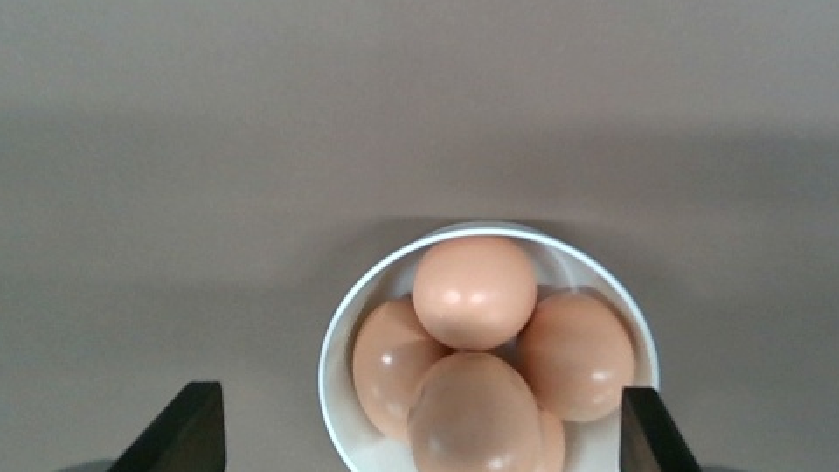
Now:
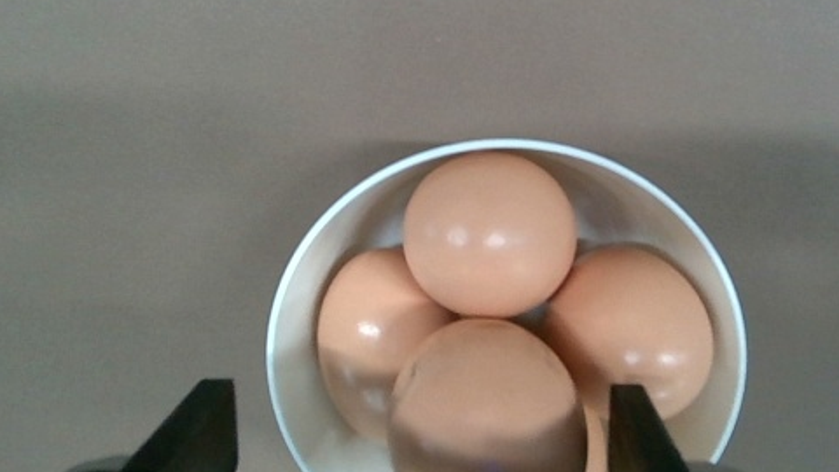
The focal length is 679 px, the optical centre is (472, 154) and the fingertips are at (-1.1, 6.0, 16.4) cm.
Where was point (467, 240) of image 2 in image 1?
[458, 299]
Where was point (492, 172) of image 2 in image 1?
[476, 250]
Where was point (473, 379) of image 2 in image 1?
[463, 395]
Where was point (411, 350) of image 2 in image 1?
[421, 375]
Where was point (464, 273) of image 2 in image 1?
[456, 321]
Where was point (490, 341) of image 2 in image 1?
[474, 369]
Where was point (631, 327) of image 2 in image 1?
[574, 353]
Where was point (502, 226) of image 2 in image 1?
[483, 289]
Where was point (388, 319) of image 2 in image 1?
[404, 352]
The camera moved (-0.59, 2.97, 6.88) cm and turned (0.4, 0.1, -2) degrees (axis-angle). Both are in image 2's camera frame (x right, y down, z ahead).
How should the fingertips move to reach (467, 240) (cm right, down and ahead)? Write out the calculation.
Match in image 1: (458, 299)
Lens distortion: small
With the camera's turn undone = (458, 299) rotated by (-0.4, -0.1, 2) degrees = (452, 303)
Disparity in y = 303 - 240 = 63 px
Pixels from centre = 303 - 154 = 149 px
Depth = (focal length * move down - pixels from centre * move ahead) / disparity = (679 * 2.97 - 149 * 6.88) / 63 = (2016.63 - 1025.12) / 63 = 991.51 / 63 = 15.7 cm
Right of the camera = (x - centre x) * depth / focal length = (467 - 472) * 15.7 / 679 = -0.1 cm
Down from the camera = (y - centre y) * depth / focal length = (240 - 154) * 15.7 / 679 = 2.0 cm
Offset = (right, down, depth) - fingertips = (-0.1, 2.0, 15.7) - (-1.1, 6.0, 16.4) = (1.0, -4.0, -0.7) cm
If I closed now, would that point be between the fingertips? no
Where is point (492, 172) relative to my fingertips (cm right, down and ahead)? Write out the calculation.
Match in image 1: (476, 250)
Lens distortion: small
With the camera's turn undone = (476, 250) rotated by (-0.4, -0.1, 2) degrees = (471, 255)
Disparity in y = 255 - 172 = 83 px
Pixels from centre = 255 - 154 = 101 px
Depth = (focal length * move down - pixels from centre * move ahead) / disparity = (679 * 2.97 - 101 * 6.88) / 83 = (2016.63 - 694.88) / 83 = 1321.75 / 83 = 15.9 cm
Right of the camera = (x - centre x) * depth / focal length = (492 - 472) * 15.9 / 679 = 0.5 cm
Down from the camera = (y - centre y) * depth / focal length = (172 - 154) * 15.9 / 679 = 0.4 cm
Offset = (right, down, depth) - fingertips = (0.5, 0.4, 15.9) - (-1.1, 6.0, 16.4) = (1.6, -5.6, -0.5) cm
If I closed now, would that point be between the fingertips? no
